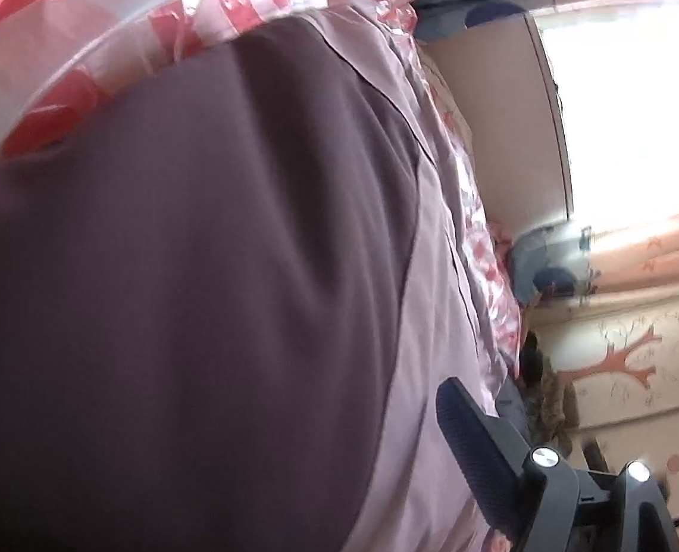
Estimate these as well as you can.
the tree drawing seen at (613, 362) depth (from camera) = 58.5 inches.
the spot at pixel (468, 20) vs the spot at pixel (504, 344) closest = The spot at pixel (468, 20).
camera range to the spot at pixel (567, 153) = 44.2 inches.
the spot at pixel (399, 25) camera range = 25.0 inches.
